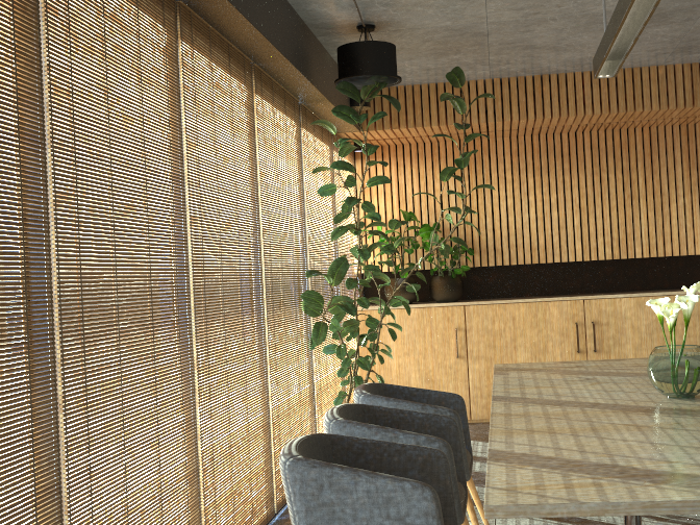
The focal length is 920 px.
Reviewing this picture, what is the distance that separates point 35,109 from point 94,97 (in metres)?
0.50

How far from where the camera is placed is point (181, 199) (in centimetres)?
471

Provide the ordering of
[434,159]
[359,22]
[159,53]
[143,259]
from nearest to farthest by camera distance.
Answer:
[143,259] < [159,53] < [359,22] < [434,159]

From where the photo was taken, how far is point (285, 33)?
6.21 m

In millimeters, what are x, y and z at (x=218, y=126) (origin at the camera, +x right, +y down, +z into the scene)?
(-763, -789, 5398)

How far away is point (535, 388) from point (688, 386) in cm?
96

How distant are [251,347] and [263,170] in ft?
4.20

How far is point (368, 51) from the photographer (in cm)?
681

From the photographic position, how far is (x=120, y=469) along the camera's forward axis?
150 inches

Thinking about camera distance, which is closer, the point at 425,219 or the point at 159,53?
the point at 159,53

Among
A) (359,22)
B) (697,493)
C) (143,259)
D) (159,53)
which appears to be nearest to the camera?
(697,493)

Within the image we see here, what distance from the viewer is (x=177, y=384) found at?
4507 millimetres

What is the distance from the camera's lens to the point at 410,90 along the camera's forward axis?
364 inches

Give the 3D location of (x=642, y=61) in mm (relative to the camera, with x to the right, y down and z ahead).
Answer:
(2784, -1911, 8678)

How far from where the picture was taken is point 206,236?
16.7 ft

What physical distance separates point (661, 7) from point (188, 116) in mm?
3937

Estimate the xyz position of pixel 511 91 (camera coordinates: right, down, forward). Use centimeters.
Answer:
(161, -170, 909)

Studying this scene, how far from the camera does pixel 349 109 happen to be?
7184mm

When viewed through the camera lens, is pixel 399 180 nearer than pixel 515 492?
No

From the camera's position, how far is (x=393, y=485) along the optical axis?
3.32 metres

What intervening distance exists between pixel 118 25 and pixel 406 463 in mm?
2254

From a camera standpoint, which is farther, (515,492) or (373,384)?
(373,384)

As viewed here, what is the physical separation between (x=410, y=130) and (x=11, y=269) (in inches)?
265
